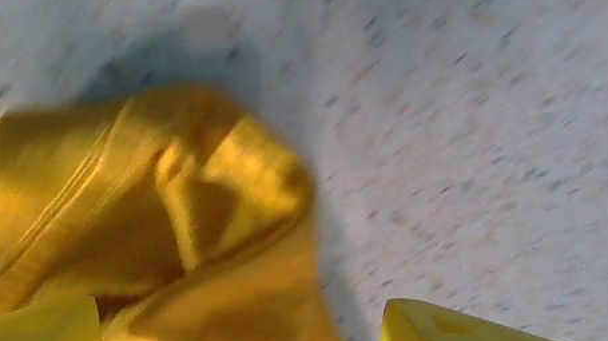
Horizontal alignment with the yellow cloth at (x=157, y=203) requires moving which way, left or right?
A. left
B. right
-> A
What is the projected distance from the fingertips to the yellow cloth at (x=157, y=203) along the approach direction?
A. 4.3 centimetres
B. 2.4 centimetres
C. 1.4 centimetres
-> B
